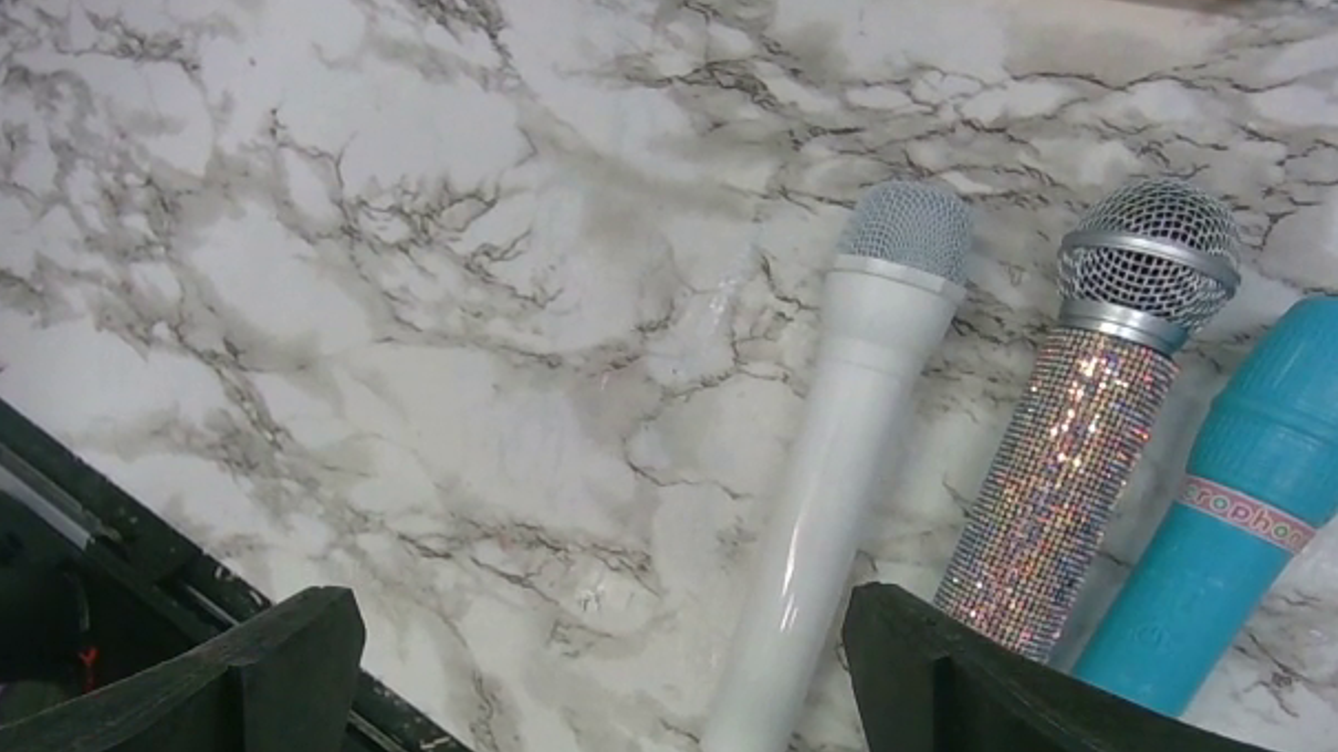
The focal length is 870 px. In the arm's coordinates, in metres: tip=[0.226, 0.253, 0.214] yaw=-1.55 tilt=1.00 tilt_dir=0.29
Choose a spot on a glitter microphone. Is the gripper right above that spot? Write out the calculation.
Glitter microphone: pixel (1148, 266)
Going straight down, the gripper lands at: (803, 579)
Gap right in the image ≈ 0.108 m
Gap up in the image ≈ 0.092 m
Image right, in the arm's axes = (cos(yaw), sin(yaw)) = (cos(-1.55), sin(-1.55)) = (0.021, -1.000)
Image up, in the arm's axes = (-sin(yaw), cos(yaw)) = (1.000, 0.021)
Move = gap right × image right + gap up × image up = 0.108 × (0.021, -1.000) + 0.092 × (1.000, 0.021) = (0.094, -0.106) m
Target = tip + move = (0.226, 0.253) + (0.094, -0.106) = (0.320, 0.147) m
Distance to move = √(0.094² + (-0.106)²) = 0.142 m
Lined up (within 0.02 m)? 0.142 ≥ 0.02, so no
